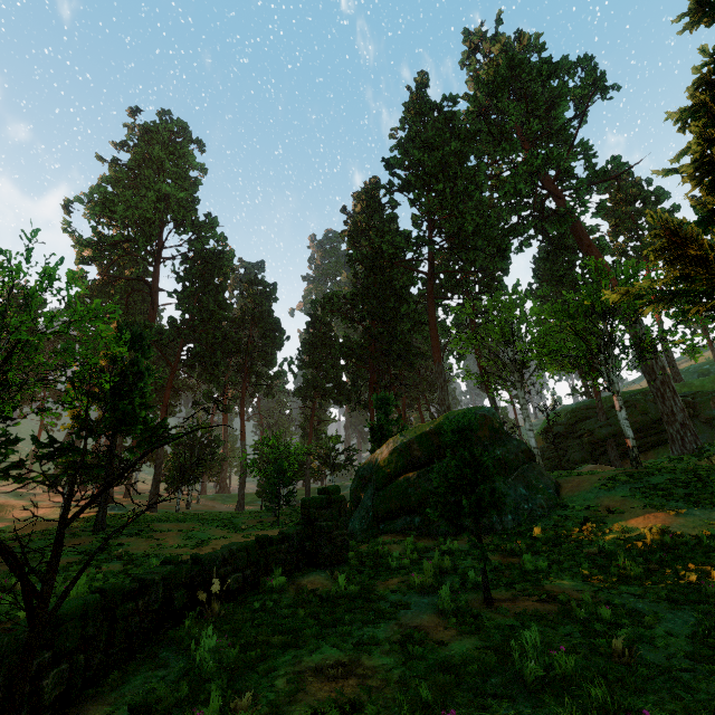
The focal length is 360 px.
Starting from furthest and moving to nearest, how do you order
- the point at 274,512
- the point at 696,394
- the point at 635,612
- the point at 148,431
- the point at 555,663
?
the point at 696,394 → the point at 274,512 → the point at 148,431 → the point at 635,612 → the point at 555,663

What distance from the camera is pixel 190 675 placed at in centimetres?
456

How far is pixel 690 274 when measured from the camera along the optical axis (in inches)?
325

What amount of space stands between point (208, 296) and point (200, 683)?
4032 centimetres

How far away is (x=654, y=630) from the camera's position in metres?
5.51

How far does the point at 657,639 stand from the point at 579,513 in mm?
8529

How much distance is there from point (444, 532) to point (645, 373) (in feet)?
79.4

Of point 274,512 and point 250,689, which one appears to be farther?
point 274,512

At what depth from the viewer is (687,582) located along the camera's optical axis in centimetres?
725

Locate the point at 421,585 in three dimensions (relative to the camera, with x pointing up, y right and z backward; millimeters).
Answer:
(-5020, 1412, -7855)

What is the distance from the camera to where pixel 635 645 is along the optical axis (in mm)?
4953

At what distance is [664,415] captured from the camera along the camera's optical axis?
2634 centimetres

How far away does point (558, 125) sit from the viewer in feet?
114

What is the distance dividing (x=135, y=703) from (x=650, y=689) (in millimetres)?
5805

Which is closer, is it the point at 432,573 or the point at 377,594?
the point at 377,594

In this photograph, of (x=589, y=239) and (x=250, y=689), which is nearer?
(x=250, y=689)

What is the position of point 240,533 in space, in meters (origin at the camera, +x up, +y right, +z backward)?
(-8.90, -5.90, -18.08)

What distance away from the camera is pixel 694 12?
8500 mm

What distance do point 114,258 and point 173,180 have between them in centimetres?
1364

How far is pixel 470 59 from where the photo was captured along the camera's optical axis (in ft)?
147

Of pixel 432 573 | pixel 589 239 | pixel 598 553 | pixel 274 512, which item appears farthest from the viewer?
pixel 589 239

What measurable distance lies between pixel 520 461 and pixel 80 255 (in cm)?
5163

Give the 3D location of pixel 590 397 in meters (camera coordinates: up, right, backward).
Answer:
(-5.99, 35.20, -54.03)
